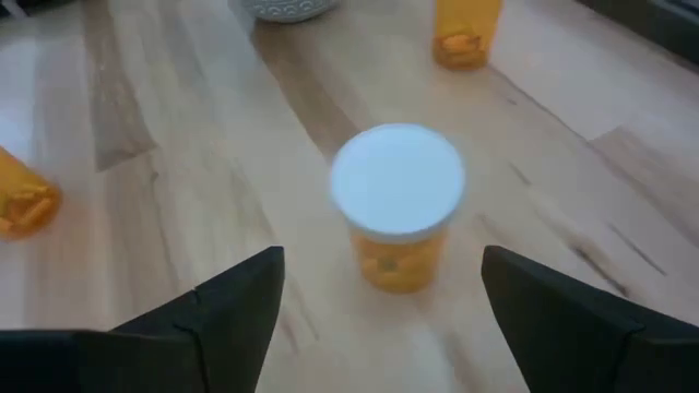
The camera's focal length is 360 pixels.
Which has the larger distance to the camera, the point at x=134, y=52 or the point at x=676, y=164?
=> That's the point at x=134, y=52.
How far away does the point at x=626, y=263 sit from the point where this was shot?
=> About 15.6 cm from the camera.
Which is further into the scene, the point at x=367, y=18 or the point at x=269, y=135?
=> I think the point at x=367, y=18.
